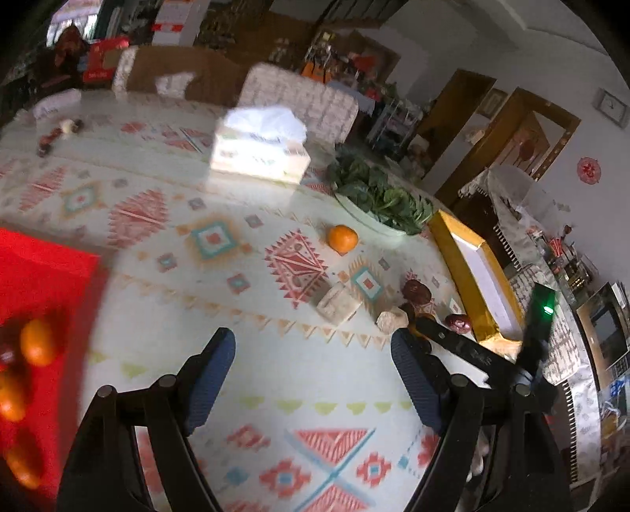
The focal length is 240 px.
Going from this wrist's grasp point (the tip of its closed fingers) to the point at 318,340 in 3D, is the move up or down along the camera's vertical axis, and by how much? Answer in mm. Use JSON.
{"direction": "down", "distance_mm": 31}

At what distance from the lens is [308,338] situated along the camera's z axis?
20.6 cm

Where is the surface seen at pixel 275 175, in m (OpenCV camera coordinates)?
(-0.055, -0.128, 0.324)

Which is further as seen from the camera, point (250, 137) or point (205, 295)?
point (250, 137)

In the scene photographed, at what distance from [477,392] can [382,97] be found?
9.705ft

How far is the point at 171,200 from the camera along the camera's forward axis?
23.1 centimetres

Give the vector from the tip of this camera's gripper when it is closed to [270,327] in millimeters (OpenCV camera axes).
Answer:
(-36, 17, 67)

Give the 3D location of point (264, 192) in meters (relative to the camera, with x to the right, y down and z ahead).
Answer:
(-0.067, -0.098, 0.310)

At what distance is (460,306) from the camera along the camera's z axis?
35.6 cm

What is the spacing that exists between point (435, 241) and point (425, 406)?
460mm

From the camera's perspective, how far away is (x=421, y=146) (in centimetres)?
297.0

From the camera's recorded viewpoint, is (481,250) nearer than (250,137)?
No

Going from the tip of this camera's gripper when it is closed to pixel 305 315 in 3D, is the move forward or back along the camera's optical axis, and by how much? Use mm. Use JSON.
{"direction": "forward", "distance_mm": 90}

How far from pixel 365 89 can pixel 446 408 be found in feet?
9.466

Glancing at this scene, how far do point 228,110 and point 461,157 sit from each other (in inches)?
106.88

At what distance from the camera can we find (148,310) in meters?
0.155

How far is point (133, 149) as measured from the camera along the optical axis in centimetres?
25.2

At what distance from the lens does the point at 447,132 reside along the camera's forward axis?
99.43 inches

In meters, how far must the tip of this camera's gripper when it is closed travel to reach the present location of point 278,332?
0.076

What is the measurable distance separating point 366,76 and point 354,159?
2.782 meters

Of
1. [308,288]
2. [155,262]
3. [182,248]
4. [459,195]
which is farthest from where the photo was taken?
[459,195]

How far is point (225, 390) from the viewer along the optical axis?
0.486ft

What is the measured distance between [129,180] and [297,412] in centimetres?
30.8

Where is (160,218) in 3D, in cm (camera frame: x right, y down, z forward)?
(-15.9, -4.9, 21.1)

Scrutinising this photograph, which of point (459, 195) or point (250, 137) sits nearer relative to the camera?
point (250, 137)

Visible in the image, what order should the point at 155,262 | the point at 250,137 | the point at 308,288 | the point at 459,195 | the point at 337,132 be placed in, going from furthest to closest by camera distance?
the point at 459,195 > the point at 337,132 > the point at 250,137 > the point at 308,288 > the point at 155,262

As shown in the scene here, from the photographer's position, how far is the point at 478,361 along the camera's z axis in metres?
0.151
